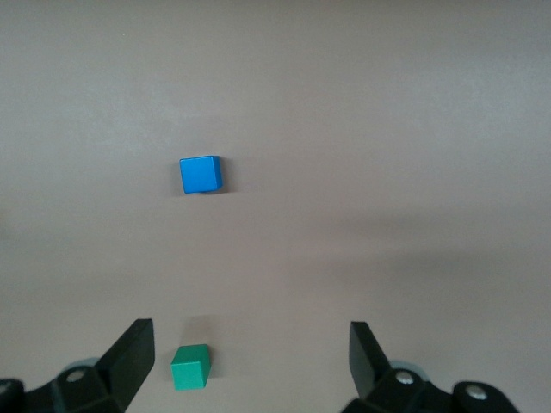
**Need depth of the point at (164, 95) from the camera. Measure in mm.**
Close to 501 millimeters.

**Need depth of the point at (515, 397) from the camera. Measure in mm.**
Close to 603 millimeters.

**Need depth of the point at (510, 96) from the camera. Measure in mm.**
Close to 510 millimeters.

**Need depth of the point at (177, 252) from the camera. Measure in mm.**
Close to 545 millimeters.

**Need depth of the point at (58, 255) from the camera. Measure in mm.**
Close to 542 millimeters.

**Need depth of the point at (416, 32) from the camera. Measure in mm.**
Close to 492 millimeters.

